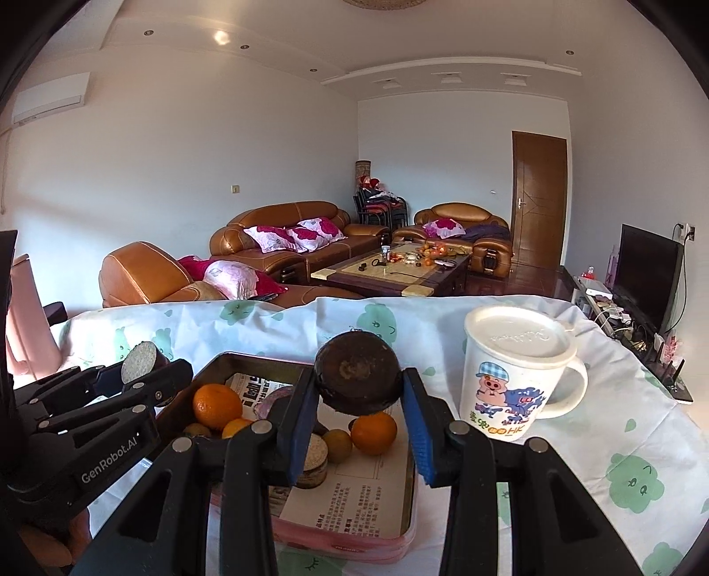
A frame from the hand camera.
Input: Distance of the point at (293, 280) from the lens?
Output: 2.26 m
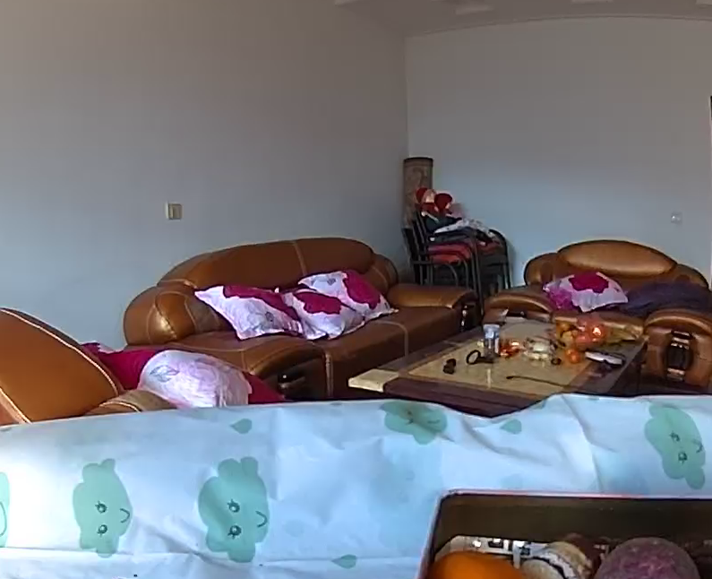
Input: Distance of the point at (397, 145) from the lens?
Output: 4.78 m
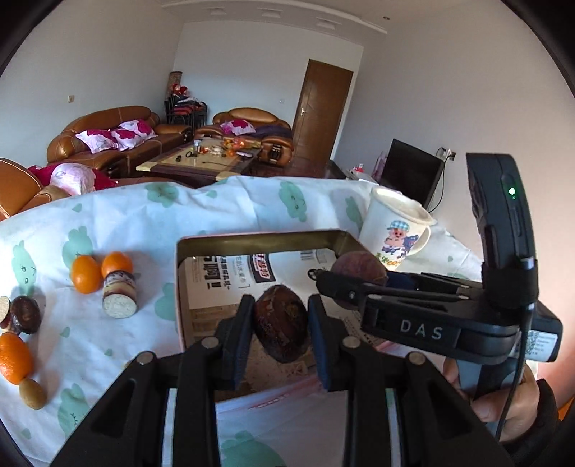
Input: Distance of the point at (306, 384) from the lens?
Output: 0.11 m
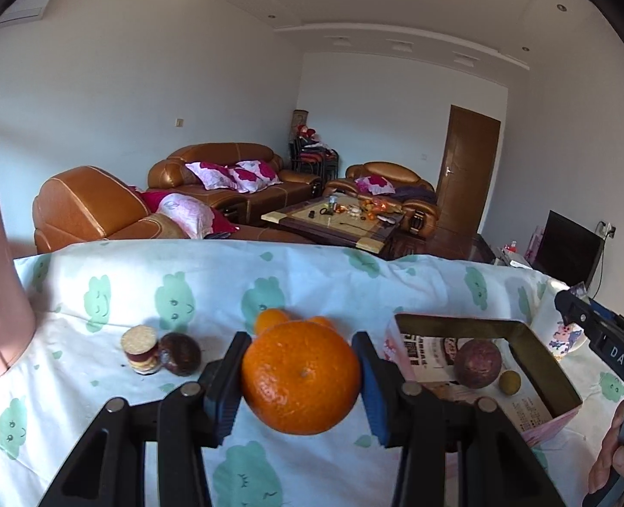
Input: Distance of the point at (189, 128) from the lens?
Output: 2.44 m
